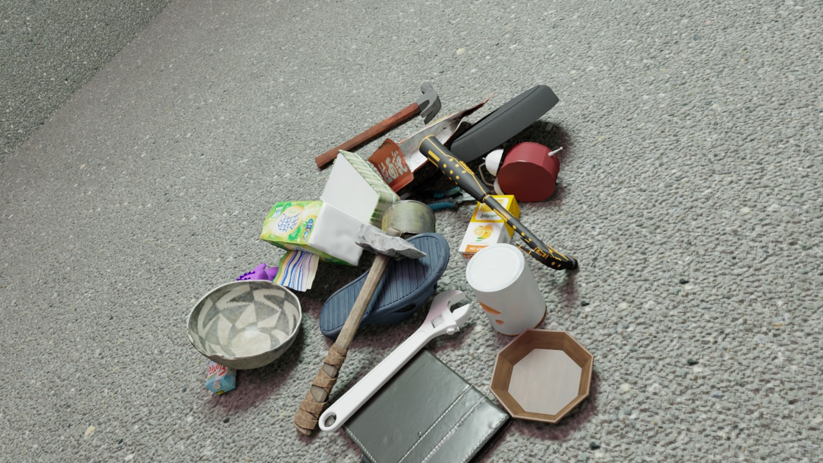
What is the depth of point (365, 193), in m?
1.05
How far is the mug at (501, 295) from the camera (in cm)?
79.7
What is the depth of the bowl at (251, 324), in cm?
96.4
